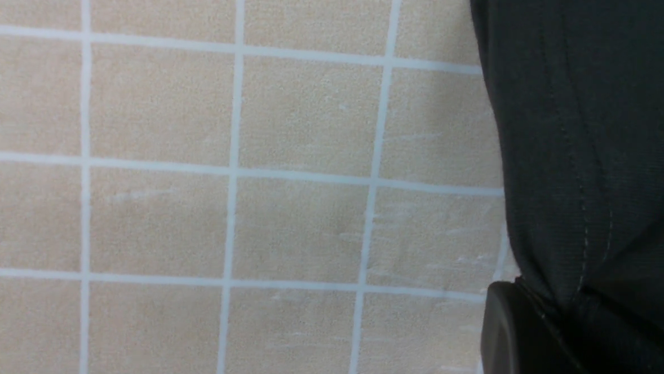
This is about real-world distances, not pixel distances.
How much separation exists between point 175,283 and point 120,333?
2.7 centimetres

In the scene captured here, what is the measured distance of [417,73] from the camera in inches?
6.74

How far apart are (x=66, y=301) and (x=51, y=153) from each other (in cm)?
5.1

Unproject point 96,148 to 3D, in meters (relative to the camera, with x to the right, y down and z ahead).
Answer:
(-0.077, -0.013, 0.170)

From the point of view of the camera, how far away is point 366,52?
0.554 feet

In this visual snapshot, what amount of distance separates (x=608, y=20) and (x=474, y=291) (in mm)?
100

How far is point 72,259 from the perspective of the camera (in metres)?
0.18

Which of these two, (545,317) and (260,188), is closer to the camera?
(545,317)

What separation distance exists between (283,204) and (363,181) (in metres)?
0.03

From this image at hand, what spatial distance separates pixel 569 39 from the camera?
0.455 feet

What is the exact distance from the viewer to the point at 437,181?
179 mm

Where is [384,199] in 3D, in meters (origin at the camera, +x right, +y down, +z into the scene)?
(0.019, 0.005, 0.179)

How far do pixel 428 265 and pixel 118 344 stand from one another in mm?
114

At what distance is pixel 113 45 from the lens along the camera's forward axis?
164 millimetres

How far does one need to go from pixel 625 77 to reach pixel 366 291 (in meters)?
0.11

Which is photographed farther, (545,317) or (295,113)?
(295,113)

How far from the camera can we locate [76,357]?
18.1 cm

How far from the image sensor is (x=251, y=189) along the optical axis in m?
0.17

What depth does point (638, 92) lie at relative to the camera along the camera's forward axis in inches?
5.46

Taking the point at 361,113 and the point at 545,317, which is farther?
the point at 361,113

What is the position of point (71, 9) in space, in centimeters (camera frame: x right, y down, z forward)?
(-8.1, -5.5, 16.1)
